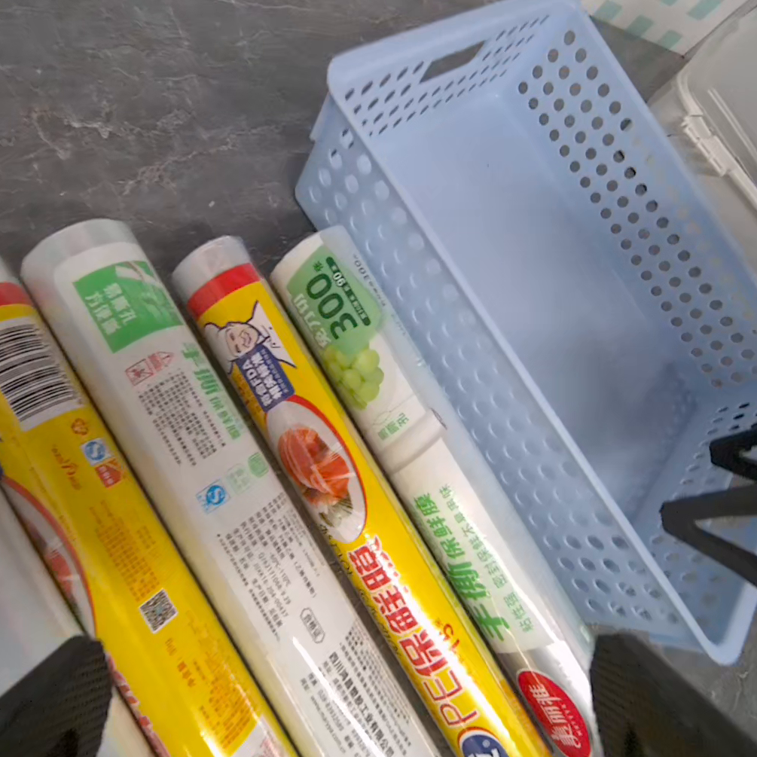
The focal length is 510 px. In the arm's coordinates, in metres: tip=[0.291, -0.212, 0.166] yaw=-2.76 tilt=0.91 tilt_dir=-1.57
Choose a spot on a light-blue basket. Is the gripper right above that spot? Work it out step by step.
Light-blue basket: at (393, 204)
Spot straight below the gripper: (208, 629)
Offset right in the picture: about 0.068 m
Offset up in the picture: about 0.181 m
Picture right, in the arm's axes = (cos(yaw), sin(yaw)) = (cos(-2.76), sin(-2.76)) = (-0.928, -0.372)
Picture up, in the arm's axes = (-sin(yaw), cos(yaw)) = (0.372, -0.928)
Move = offset right * picture right + offset up * picture up = 0.068 * (-0.928, -0.372) + 0.181 * (0.372, -0.928) = (0.004, -0.193) m
Target = tip + move = (0.291, -0.212) + (0.004, -0.193) = (0.295, -0.405) m
Length of the move = sqrt(0.004^2 + (-0.193)^2) = 0.193 m
Lined up (within 0.02 m)? 0.193 >= 0.02, so no
